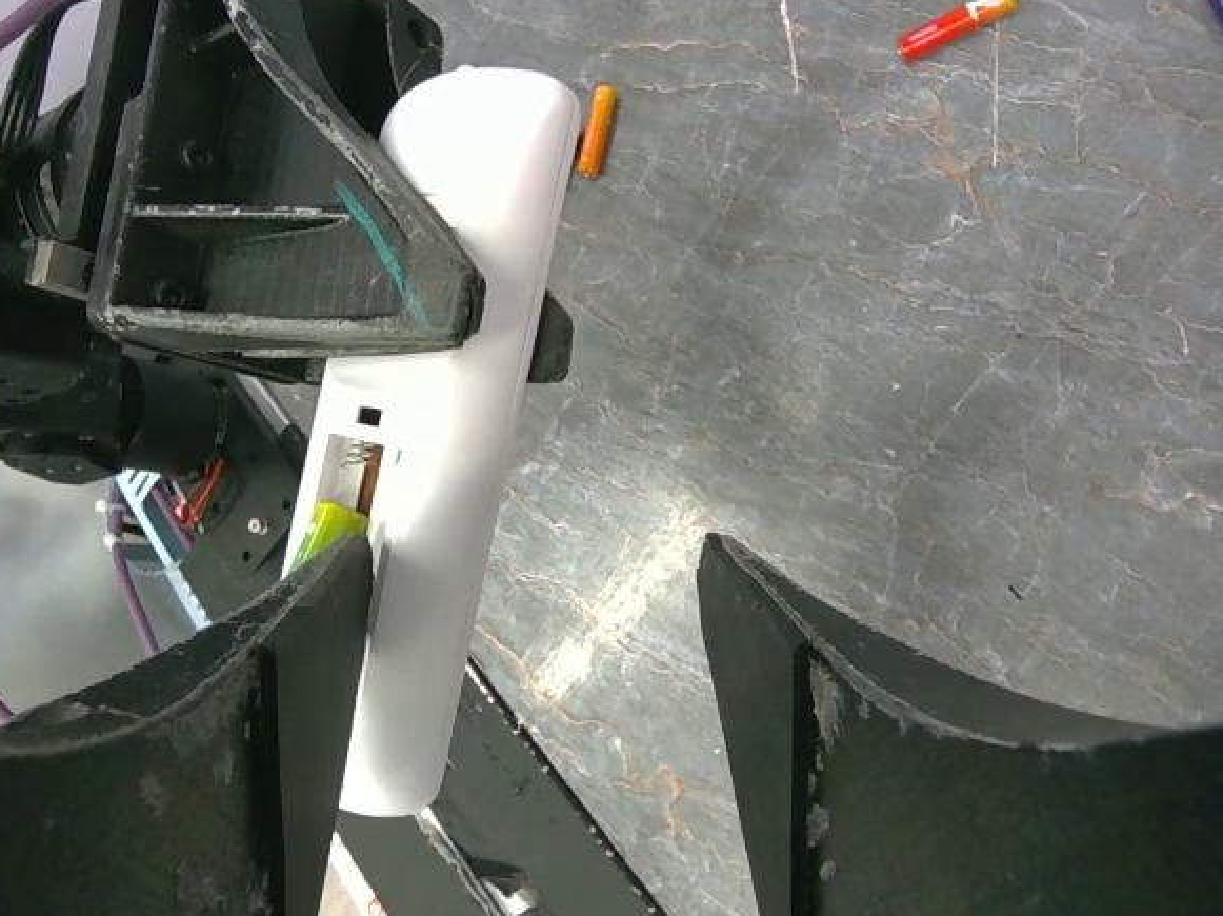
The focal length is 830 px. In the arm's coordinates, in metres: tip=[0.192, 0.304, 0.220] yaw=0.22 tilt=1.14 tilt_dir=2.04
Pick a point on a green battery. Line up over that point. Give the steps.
Green battery: at (331, 523)
Spot straight below the gripper: (781, 583)
Gap right in the image ≈ -0.034 m
Gap up in the image ≈ 0.005 m
Image right, in the arm's axes = (cos(yaw), sin(yaw)) = (cos(0.22), sin(0.22)) = (0.976, 0.218)
Image up, in the arm's axes = (-sin(yaw), cos(yaw)) = (-0.218, 0.976)
Move = gap right · image right + gap up · image up = -0.034 · (0.976, 0.218) + 0.005 · (-0.218, 0.976) = (-0.034, -0.003) m
New position = tip + move = (0.192, 0.304) + (-0.034, -0.003) = (0.158, 0.301) m
Length of the move = √((-0.034)² + (-0.003)²) = 0.034 m
Lined up before the move (within 0.02 m)? 0.034 ≥ 0.02, so no
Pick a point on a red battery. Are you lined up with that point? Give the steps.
Red battery: at (920, 41)
Spot straight below the gripper: (781, 583)
Gap right in the image ≈ 0.072 m
Gap up in the image ≈ 0.212 m
Image right, in the arm's axes = (cos(yaw), sin(yaw)) = (cos(0.22), sin(0.22)) = (0.976, 0.218)
Image up, in the arm's axes = (-sin(yaw), cos(yaw)) = (-0.218, 0.976)
Move = gap right · image right + gap up · image up = 0.072 · (0.976, 0.218) + 0.212 · (-0.218, 0.976) = (0.024, 0.223) m
New position = tip + move = (0.192, 0.304) + (0.024, 0.223) = (0.216, 0.527) m
Length of the move = √(0.024² + 0.223²) = 0.224 m
Lined up (within 0.02 m)? 0.224 ≥ 0.02, so no
